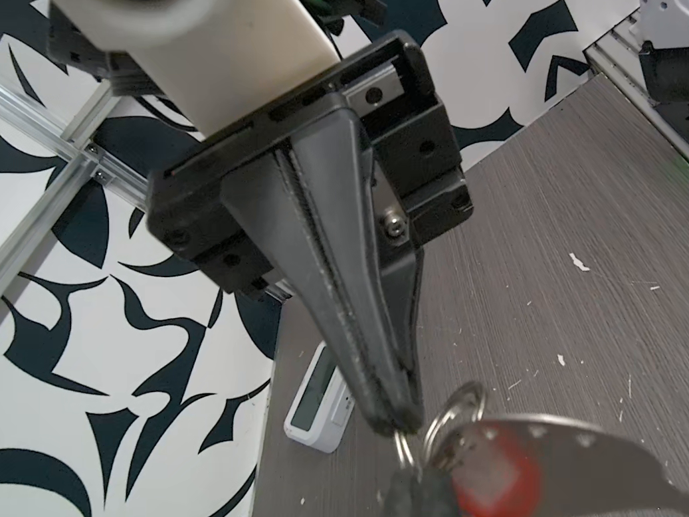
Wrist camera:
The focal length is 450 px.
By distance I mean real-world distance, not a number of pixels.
Prompt: Determine the distance from the point at x=86, y=478 to the point at x=276, y=472. Roughly is fine.
Response: 233 millimeters

Prompt: Calculate the distance from the point at x=221, y=478 to the point at x=14, y=230. Roughly is fine.
Response: 429 millimeters

Prompt: Estimate the camera's range to the point at x=14, y=230. Roughly is fine.
Response: 669 millimeters

Prompt: The point at x=221, y=478 closer than 320 millimeters to the lens? (Y/N)
Response: N

Prompt: How far from the camera would you say the point at x=362, y=0 is? Roughly is fine.
Response: 195 millimeters

Prompt: depth of the point at x=276, y=472
Roughly is fine.
Response: 692 millimeters

Prompt: Of the point at x=557, y=163 and the point at x=187, y=421, which is a longer way from the camera?
Response: the point at x=187, y=421

